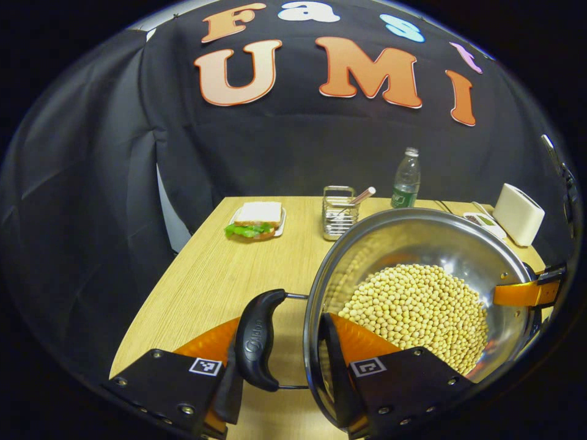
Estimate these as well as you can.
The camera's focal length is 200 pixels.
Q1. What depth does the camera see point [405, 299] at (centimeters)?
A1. 15.7 centimeters

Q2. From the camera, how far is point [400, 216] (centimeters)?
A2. 16.8 centimeters

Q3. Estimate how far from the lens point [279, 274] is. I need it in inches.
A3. 9.5 inches

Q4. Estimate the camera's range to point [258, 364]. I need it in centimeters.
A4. 6.8 centimeters

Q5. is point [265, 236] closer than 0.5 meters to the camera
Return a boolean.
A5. true

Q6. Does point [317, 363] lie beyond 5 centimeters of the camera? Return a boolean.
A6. true

